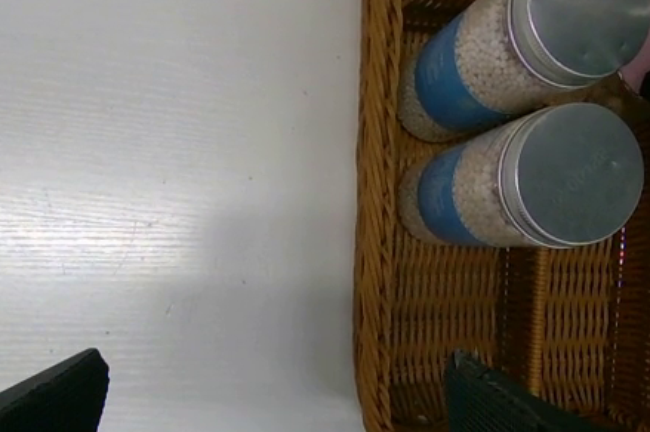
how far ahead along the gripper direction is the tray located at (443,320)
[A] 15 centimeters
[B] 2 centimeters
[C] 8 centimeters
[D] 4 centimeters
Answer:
A
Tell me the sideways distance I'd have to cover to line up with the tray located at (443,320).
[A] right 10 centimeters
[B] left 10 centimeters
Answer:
A
